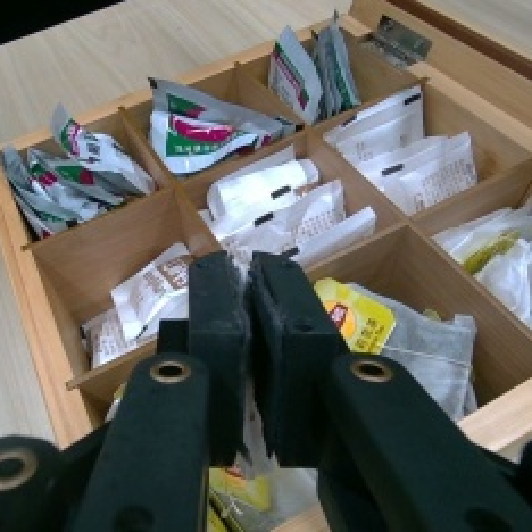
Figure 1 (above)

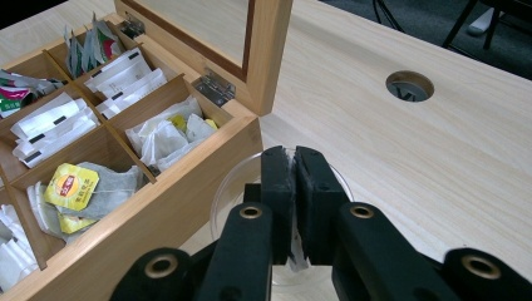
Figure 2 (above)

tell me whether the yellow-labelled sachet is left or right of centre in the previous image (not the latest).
right
